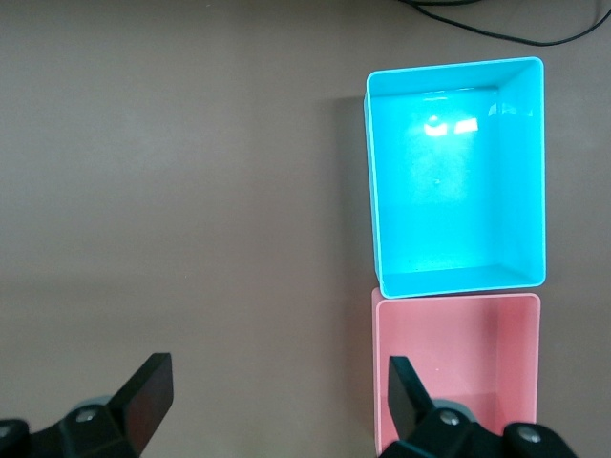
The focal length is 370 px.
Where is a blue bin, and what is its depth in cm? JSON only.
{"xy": [454, 131], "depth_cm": 60.3}
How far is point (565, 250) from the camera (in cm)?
62.1
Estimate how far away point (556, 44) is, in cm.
58.5
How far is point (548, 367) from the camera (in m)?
0.644
